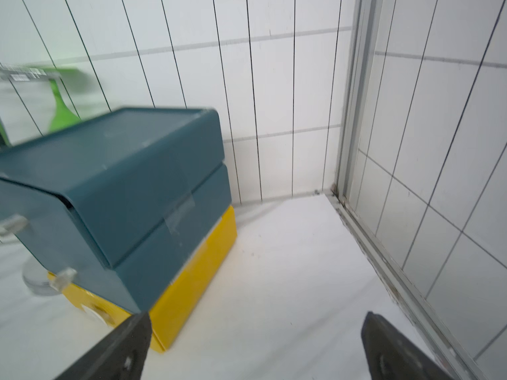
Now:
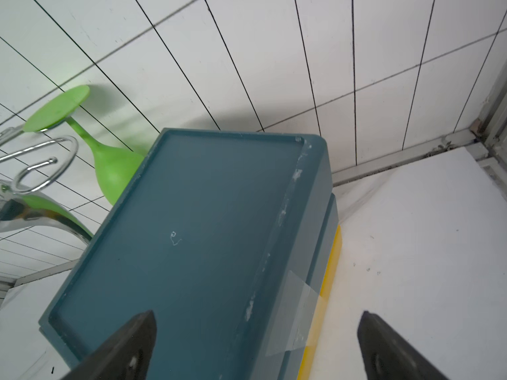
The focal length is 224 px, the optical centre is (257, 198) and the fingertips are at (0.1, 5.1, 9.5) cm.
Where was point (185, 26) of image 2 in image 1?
[158, 62]
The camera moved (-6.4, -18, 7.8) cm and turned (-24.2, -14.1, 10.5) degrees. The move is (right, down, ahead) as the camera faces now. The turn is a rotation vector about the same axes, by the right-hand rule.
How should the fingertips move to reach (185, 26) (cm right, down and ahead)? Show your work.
Match in image 1: (158, 62)
Lens distortion: small, but non-square pixels can throw off triangulation
Estimated depth: about 22.6 cm
Right of the camera: about -7.3 cm
Down from the camera: about -16.2 cm
From the fingertips = (right, down, depth) - fingertips = (-7.3, -16.2, 22.6) - (0.1, 5.1, 9.5) = (-7.4, -21.3, 13.1) cm
Between the fingers? no
